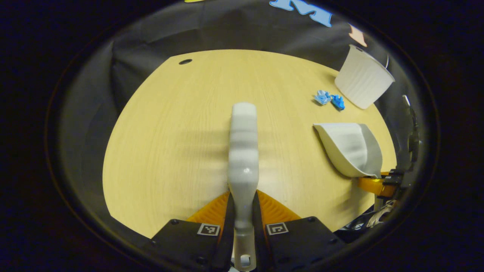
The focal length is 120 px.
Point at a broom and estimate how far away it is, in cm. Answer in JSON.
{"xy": [244, 150], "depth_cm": 12.6}
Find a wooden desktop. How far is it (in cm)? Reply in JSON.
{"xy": [170, 132], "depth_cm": 20.4}
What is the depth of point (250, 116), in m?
0.149
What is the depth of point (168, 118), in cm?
21.8
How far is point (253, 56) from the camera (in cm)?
39.0
